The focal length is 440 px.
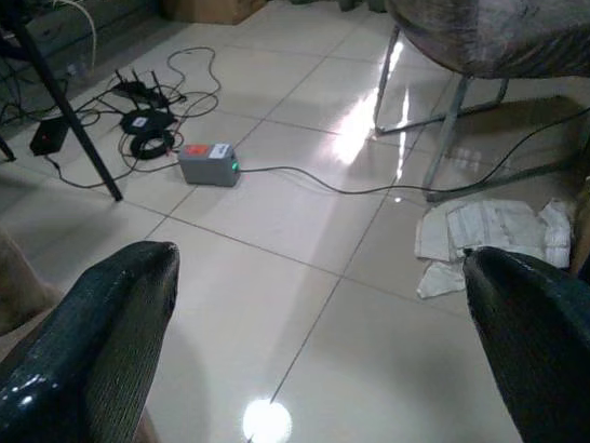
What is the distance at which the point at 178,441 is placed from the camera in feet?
2.700

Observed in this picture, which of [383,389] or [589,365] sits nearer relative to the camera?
[589,365]

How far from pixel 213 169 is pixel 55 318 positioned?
3.980 feet

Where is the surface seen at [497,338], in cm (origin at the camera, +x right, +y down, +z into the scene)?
(4.2, 2.4, 9.1)

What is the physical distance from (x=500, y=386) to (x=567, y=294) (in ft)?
0.090

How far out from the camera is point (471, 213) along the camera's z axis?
3.305 feet

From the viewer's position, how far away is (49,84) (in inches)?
39.61

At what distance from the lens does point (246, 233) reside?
115.7 cm

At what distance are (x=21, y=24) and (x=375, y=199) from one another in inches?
35.87

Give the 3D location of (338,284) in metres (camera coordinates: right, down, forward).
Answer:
(0.101, 0.146, 1.018)

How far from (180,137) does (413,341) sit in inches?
39.54

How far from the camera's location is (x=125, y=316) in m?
0.071

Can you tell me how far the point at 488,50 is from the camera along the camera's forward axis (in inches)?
35.26

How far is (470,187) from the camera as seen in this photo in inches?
46.33

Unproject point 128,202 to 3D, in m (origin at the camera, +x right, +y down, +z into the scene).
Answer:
(-0.491, -0.055, 1.289)

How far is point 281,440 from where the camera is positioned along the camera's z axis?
2.646 ft

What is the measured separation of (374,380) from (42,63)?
0.990 meters

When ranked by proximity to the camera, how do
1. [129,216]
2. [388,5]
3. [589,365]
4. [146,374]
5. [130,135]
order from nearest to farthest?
[589,365] < [146,374] < [388,5] < [129,216] < [130,135]

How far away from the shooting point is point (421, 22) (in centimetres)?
94.0

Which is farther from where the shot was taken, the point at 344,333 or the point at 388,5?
the point at 388,5

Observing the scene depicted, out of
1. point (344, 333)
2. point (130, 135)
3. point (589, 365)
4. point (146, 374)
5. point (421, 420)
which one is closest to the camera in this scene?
point (589, 365)

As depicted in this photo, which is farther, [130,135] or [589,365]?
[130,135]

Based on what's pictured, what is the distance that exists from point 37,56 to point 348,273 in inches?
33.63
